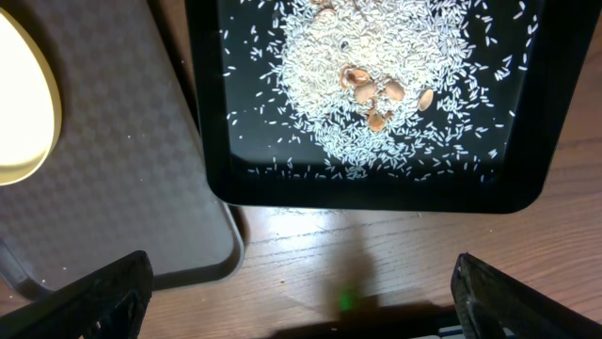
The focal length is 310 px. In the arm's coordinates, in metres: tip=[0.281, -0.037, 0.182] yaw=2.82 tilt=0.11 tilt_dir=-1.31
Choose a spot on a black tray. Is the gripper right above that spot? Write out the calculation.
Black tray: pixel (536, 94)
Going straight down, the gripper lands at: (312, 136)
Offset right in the picture ≈ 0.177 m
Offset up in the picture ≈ 0.040 m
Picture right, in the arm's axes = (cos(yaw), sin(yaw)) = (cos(2.82), sin(2.82)) = (-0.949, 0.316)
Picture up, in the arm's axes = (-sin(yaw), cos(yaw)) = (-0.316, -0.949)
Move = offset right × picture right + offset up × picture up = 0.177 × (-0.949, 0.316) + 0.040 × (-0.316, -0.949) = (-0.181, 0.018) m
Goal = tip + move = (0.281, -0.037) + (-0.181, 0.018) = (0.100, -0.019) m
Distance to move = √((-0.181)² + 0.018²) = 0.182 m
Lined up (within 0.02 m)? 0.182 ≥ 0.02, so no
